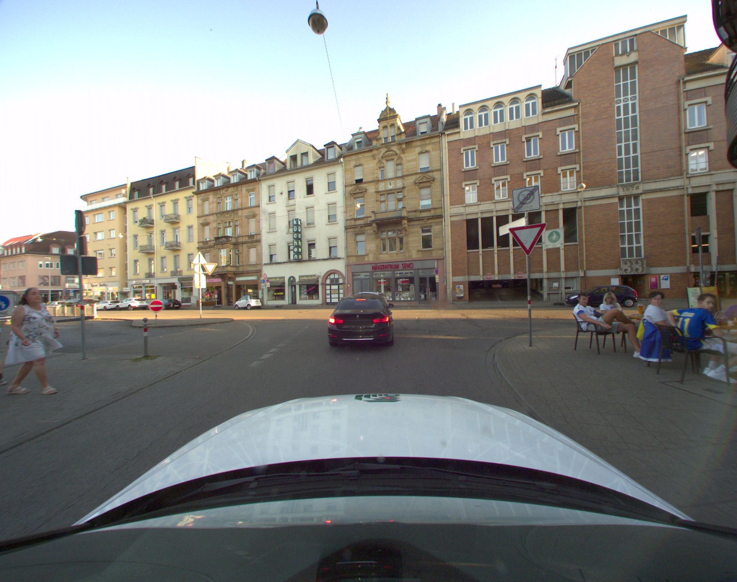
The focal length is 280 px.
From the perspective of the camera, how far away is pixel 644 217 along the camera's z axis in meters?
21.7

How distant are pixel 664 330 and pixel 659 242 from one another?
82.0 feet

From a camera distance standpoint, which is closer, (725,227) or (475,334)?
(475,334)

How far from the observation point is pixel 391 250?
3474 centimetres

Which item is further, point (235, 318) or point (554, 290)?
point (554, 290)

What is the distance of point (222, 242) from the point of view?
35470 mm

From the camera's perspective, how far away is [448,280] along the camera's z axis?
26.8 meters

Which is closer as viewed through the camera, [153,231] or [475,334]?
[475,334]

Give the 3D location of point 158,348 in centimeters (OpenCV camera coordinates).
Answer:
(-656, 179, 839)

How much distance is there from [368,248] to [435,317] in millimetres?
17360

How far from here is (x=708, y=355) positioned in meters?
4.11

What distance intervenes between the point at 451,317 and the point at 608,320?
7902 millimetres

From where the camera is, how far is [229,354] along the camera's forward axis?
7.20 metres

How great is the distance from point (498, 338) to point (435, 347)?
7.91ft

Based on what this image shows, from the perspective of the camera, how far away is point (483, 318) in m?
12.5

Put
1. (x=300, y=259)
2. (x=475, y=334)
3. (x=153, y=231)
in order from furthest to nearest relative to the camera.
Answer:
(x=153, y=231), (x=300, y=259), (x=475, y=334)

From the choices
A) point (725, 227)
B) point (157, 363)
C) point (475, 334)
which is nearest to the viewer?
point (157, 363)

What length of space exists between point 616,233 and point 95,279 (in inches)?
2839

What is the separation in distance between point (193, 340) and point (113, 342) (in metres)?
2.72

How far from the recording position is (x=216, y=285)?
1471 inches

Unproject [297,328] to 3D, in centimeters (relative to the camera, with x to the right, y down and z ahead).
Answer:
(-333, 166, 1200)

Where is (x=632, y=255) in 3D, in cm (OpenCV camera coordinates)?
(2070, -265, 2208)

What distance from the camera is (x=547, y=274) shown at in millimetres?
23734
